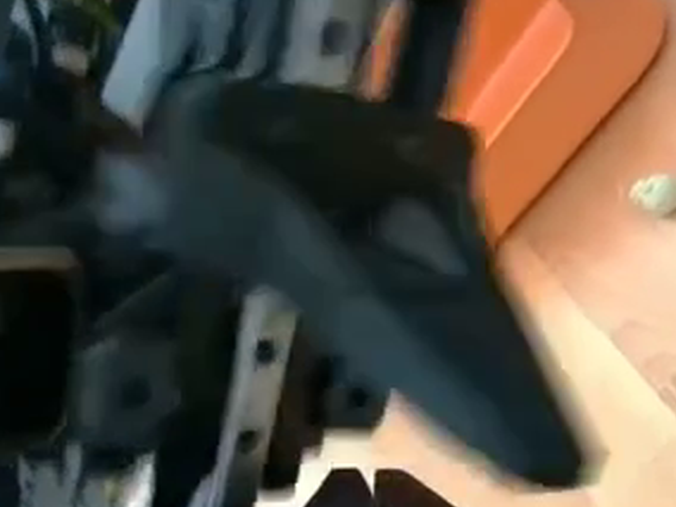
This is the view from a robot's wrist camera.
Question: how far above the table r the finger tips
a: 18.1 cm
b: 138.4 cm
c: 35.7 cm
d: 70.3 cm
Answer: a

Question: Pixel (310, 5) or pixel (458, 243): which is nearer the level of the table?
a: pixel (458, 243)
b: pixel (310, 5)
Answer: a

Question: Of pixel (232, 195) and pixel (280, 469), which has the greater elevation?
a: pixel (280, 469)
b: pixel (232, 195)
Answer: b

